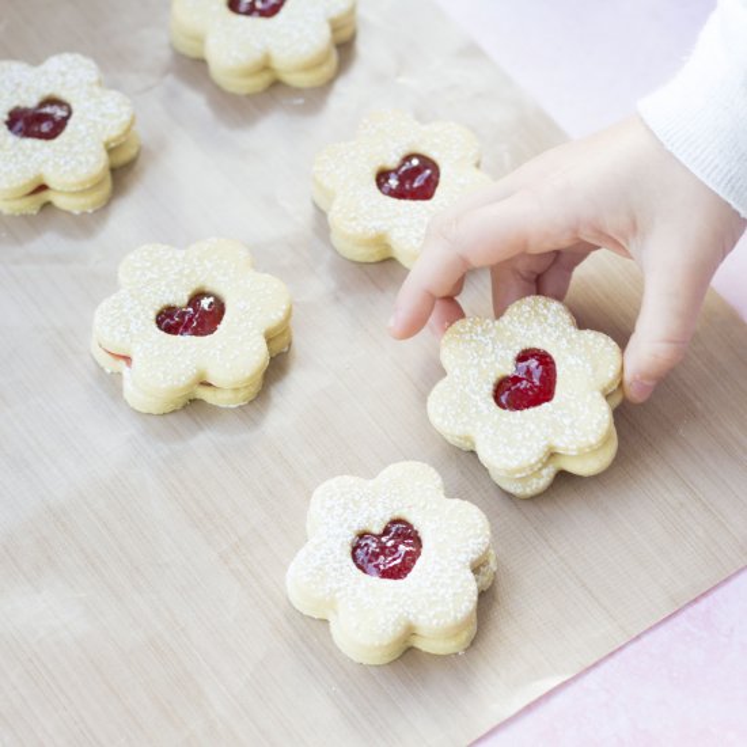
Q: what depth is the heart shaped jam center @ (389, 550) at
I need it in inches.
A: approximately 22.2 inches
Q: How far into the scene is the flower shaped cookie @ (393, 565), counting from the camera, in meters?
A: approximately 0.562 meters
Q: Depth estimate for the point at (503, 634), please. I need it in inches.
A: approximately 22.2 inches
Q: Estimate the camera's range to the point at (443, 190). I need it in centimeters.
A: approximately 63.7 centimeters
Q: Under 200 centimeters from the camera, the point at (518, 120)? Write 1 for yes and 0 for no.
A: 1
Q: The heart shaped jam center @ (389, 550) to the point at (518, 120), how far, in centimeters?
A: approximately 18.1 centimeters
